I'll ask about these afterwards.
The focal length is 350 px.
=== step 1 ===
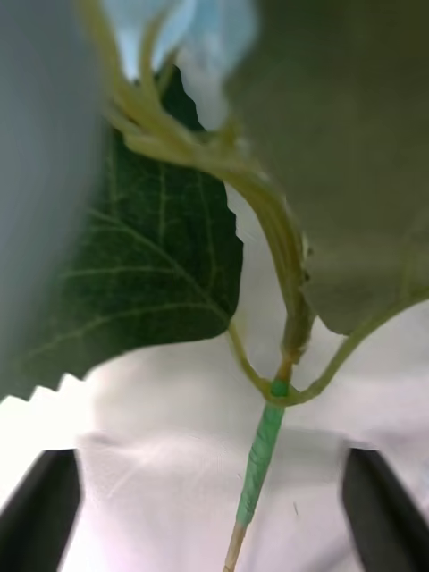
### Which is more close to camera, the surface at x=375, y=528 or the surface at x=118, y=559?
the surface at x=375, y=528

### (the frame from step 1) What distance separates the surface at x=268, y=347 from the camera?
~96 mm

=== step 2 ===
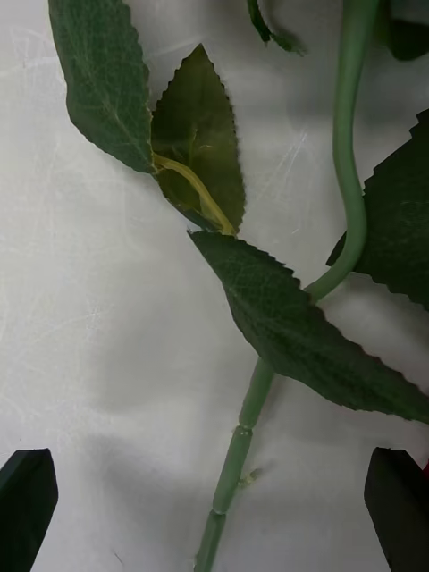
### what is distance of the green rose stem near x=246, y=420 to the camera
~109 mm

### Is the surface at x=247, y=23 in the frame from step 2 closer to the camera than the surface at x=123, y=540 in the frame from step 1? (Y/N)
Y

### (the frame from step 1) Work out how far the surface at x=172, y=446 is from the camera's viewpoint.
~112 mm

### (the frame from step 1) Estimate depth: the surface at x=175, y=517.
~123 mm

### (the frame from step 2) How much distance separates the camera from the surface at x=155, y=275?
~113 mm

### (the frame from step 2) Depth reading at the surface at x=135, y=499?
~130 mm

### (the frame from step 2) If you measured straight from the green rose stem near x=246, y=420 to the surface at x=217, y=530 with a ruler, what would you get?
~43 mm

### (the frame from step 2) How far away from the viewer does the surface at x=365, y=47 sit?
~75 mm

